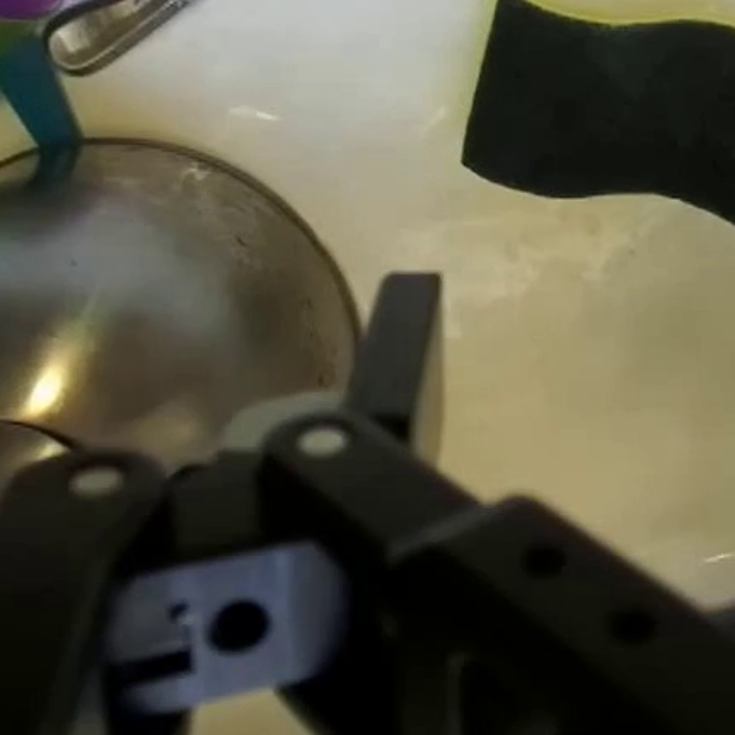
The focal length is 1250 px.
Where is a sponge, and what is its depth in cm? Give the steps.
Location: (642, 104)
Edge pixels: (618, 193), (647, 22)
Apparent size = √((647 - 618)² + (193 - 22)²) = 173 px
Real size ≈ 6.7 cm
Depth = focal length · real size / apparent size = 1250 · 6.7 / 173 = 48.4 cm
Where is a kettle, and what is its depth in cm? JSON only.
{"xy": [103, 304], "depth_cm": 41.1}
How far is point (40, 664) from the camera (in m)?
0.086
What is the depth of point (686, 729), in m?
0.073
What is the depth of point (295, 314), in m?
0.449
